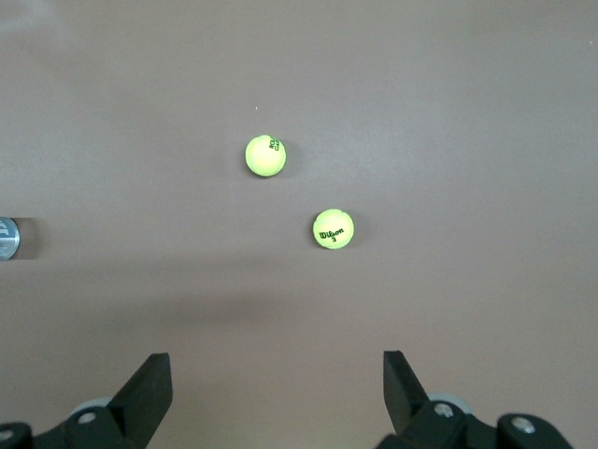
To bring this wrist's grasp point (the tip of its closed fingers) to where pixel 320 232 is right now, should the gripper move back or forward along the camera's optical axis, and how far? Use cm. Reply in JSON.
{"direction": "forward", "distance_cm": 43.7}

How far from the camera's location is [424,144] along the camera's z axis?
643 mm

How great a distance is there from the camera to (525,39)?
0.629m

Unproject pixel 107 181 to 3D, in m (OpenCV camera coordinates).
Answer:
(-0.346, -0.079, 0.643)

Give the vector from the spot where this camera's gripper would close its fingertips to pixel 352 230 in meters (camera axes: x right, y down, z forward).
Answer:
(0.098, -0.052, 0.447)

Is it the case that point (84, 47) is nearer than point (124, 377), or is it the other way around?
point (84, 47)

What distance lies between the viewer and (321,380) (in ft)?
2.229

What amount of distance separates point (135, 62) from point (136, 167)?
18.3 cm

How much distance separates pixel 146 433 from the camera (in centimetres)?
12.3

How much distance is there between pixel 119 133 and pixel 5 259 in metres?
0.285

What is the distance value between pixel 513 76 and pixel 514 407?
0.617 metres

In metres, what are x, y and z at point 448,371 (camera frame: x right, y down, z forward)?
(0.278, 0.276, 0.681)

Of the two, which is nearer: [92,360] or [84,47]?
[84,47]

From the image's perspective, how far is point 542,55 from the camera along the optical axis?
2.073 feet

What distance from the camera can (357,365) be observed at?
0.677 metres

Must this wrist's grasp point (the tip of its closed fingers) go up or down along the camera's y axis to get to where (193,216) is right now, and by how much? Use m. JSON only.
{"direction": "up", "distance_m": 0.077}

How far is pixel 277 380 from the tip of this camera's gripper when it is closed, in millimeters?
565

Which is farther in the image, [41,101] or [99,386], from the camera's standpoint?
[99,386]

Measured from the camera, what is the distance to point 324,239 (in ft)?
1.975

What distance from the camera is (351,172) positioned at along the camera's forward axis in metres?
0.647

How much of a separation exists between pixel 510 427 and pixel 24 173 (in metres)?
0.788

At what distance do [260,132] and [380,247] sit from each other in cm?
29.9

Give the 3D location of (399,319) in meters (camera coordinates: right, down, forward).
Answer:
(0.182, 0.173, 0.671)

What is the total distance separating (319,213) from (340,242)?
0.079 meters

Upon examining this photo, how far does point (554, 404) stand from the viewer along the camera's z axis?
0.688 metres
